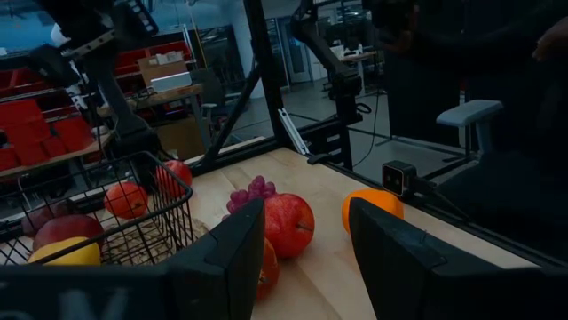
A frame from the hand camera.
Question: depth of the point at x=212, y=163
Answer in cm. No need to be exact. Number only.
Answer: 78

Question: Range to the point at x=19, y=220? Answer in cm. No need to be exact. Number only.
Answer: 67

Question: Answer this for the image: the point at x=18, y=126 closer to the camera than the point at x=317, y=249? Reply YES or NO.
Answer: NO

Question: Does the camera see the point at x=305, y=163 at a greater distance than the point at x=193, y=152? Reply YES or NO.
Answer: NO

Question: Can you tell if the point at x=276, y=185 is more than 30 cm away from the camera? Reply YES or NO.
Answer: YES

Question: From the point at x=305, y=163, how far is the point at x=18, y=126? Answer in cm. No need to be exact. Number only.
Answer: 219

